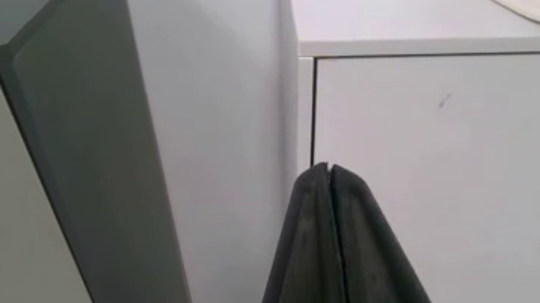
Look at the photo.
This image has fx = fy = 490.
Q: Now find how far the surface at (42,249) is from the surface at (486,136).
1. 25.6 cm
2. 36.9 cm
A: 2.
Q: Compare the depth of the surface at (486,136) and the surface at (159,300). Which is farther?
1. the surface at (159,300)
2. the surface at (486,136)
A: 1.
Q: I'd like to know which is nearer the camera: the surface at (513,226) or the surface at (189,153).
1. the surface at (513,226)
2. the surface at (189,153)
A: 1.
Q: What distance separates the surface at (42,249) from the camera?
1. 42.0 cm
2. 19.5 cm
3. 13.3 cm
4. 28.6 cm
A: 1.
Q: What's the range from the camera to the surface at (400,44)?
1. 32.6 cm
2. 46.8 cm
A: 1.
